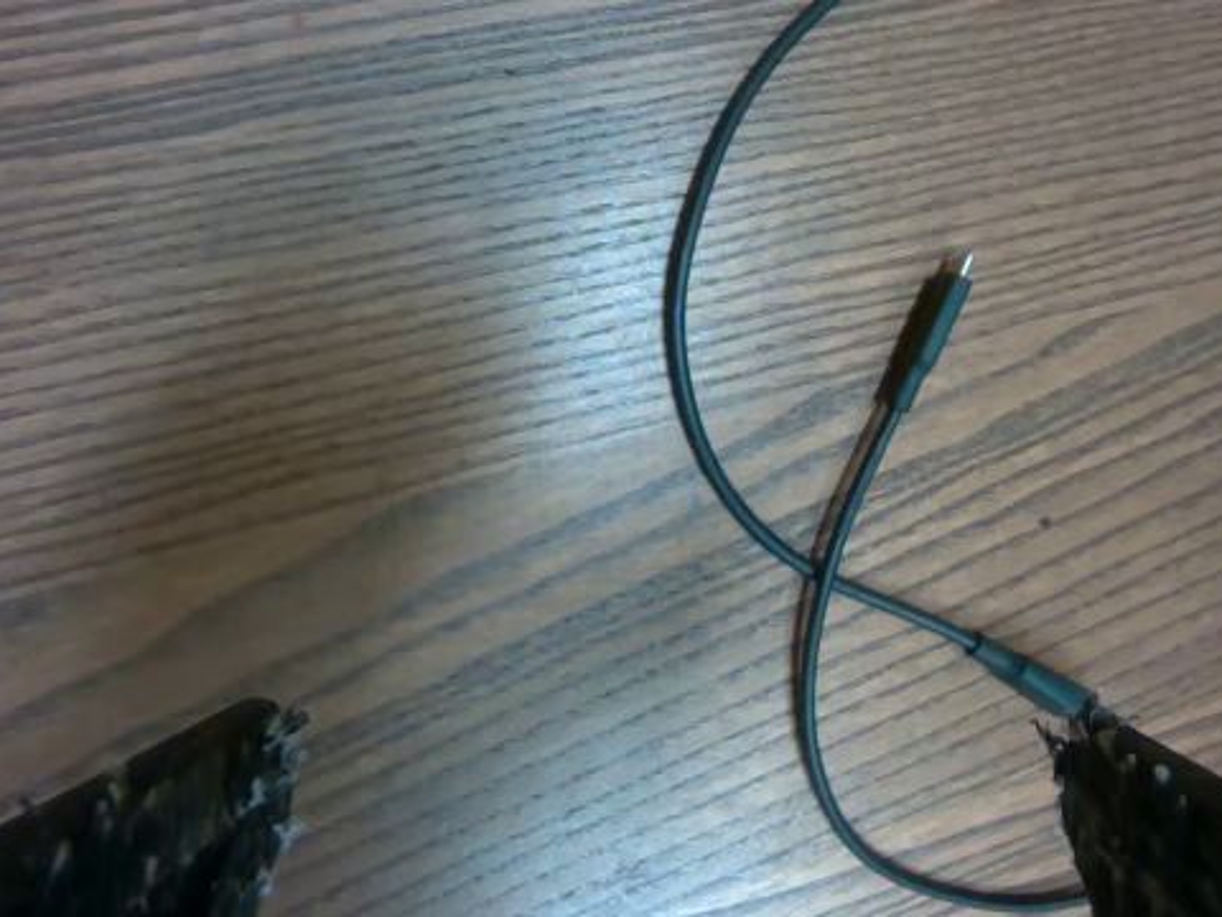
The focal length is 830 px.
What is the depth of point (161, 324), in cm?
16.7
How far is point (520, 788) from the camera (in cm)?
19.7
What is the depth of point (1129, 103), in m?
0.212
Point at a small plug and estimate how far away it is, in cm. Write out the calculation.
Pixel: (945, 291)
Endpoints: (890, 409), (959, 261)
Size in pixels = √((959 - 890)² + (409 - 261)²) = 163 px
Actual size ≈ 4.1 cm
Depth = focal length × actual size / size in pixels = 830 × 4.1 / 163 = 20.9 cm
